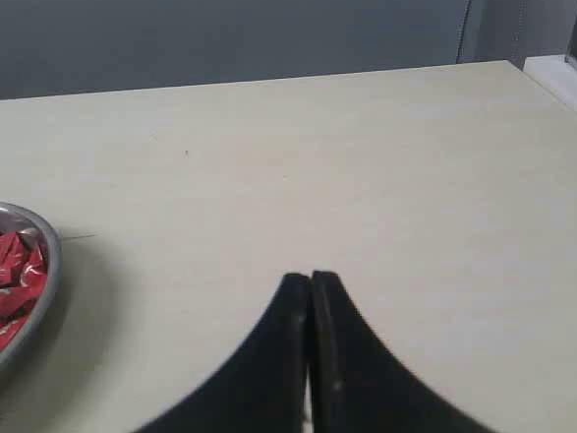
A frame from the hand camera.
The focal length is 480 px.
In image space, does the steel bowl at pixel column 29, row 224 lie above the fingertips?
yes
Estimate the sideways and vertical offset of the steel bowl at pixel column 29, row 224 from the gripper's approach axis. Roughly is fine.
left: 21 centimeters and down: 9 centimeters
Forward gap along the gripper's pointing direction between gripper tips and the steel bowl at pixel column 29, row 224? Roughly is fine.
23 centimeters
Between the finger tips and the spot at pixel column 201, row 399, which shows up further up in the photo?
the finger tips
